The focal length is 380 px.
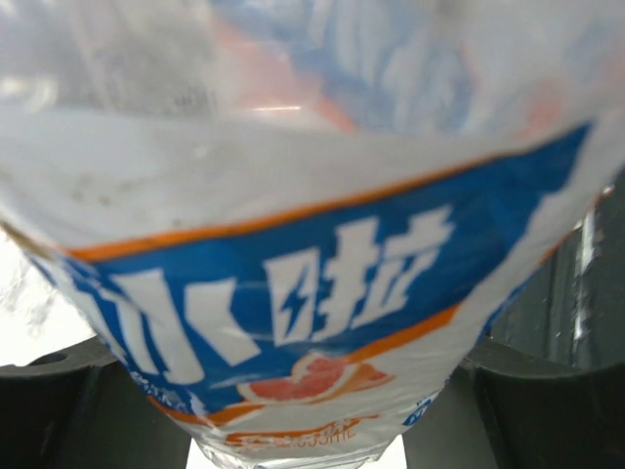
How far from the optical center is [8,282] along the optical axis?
306mm

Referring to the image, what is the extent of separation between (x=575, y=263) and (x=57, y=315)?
414 millimetres

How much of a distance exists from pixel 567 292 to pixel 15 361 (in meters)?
0.427

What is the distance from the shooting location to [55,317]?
29.6 cm

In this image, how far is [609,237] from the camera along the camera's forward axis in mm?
310

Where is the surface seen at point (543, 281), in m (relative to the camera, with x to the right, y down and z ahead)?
(0.182, 0.034, 0.302)

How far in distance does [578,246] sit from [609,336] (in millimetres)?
72

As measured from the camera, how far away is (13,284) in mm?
305

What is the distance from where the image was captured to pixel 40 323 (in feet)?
0.965

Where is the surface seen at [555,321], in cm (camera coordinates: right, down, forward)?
(18.4, 6.3, 29.0)

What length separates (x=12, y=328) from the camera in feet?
0.962

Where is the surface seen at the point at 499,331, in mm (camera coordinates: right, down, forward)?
(141, 71, 291)

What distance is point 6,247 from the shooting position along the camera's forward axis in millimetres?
316

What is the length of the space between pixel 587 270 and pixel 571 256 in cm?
1.5

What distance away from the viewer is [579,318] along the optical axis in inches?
11.36

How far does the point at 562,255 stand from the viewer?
308 millimetres
